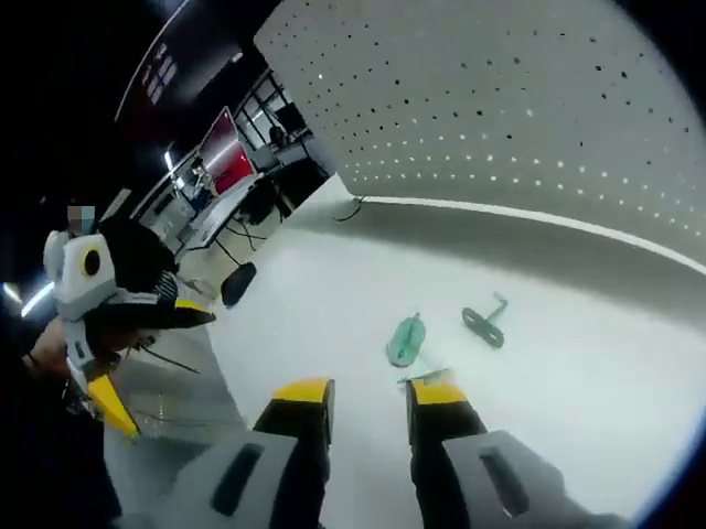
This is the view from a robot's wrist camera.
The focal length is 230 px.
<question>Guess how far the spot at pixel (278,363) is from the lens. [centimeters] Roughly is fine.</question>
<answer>~25 cm</answer>
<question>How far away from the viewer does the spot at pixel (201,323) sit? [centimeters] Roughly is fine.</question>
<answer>~19 cm</answer>
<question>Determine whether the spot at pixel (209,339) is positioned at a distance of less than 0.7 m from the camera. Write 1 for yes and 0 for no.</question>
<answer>1</answer>
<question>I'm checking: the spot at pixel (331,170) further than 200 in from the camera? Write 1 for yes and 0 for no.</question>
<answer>0</answer>
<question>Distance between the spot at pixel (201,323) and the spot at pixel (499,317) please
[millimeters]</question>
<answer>~285 mm</answer>
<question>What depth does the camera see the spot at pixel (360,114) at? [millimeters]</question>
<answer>~254 mm</answer>
